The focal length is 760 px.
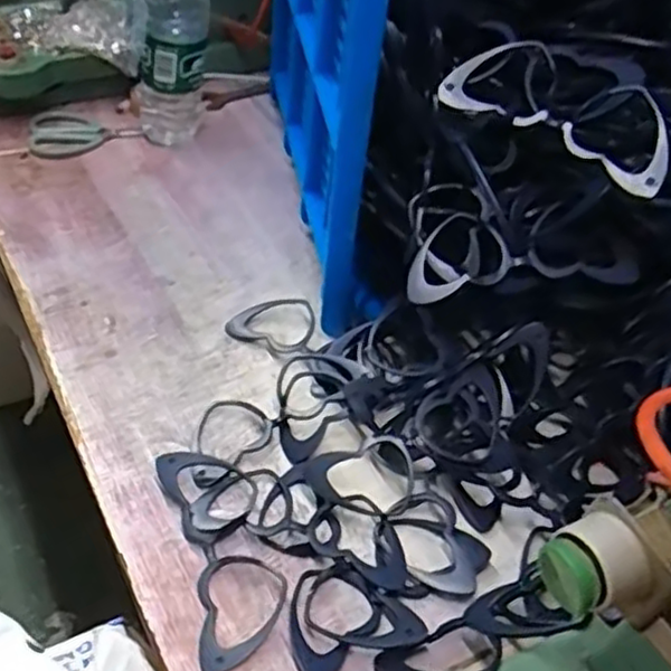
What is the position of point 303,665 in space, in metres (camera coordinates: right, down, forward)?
(-0.019, 0.196, 0.445)

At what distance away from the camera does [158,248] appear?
70.7cm

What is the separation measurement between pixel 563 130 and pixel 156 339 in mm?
345

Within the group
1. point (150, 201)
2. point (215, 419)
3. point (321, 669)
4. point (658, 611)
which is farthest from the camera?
point (150, 201)

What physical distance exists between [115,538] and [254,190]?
0.412 metres

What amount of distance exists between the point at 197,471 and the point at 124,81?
54.1 cm

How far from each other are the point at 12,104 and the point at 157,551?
562 mm

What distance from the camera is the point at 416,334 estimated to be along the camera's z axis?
0.613 metres

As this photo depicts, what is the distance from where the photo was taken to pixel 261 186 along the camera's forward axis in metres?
0.796

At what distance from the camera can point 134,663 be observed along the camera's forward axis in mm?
471

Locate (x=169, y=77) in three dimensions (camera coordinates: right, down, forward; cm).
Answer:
(-16.9, -26.2, 76.5)

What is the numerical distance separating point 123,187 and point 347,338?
1.045 feet

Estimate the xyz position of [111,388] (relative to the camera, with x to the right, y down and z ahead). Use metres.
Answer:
(-0.176, 0.042, 0.580)

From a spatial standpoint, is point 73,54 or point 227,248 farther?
point 73,54

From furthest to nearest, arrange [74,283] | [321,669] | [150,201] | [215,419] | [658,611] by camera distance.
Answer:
[150,201]
[74,283]
[215,419]
[321,669]
[658,611]

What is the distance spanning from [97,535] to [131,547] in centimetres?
83.6

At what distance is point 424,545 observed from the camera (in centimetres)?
52.2

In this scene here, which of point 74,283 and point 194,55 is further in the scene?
point 194,55

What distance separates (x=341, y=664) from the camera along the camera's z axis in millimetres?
457

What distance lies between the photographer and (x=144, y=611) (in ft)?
1.517

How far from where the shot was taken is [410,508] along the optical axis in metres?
0.536

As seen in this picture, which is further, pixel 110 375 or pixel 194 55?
pixel 194 55

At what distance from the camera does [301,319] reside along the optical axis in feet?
2.185
